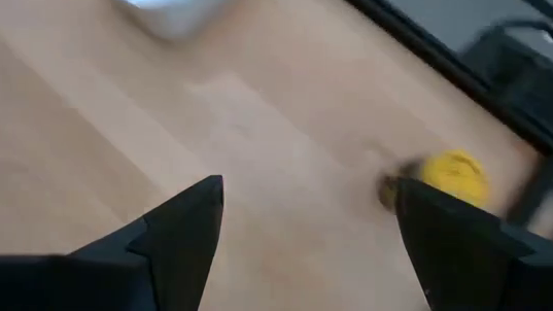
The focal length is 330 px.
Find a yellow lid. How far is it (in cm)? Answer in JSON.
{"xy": [451, 171], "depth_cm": 25.1}
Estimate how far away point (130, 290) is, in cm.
5.0
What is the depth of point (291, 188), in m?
0.345
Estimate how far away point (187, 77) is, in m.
0.368
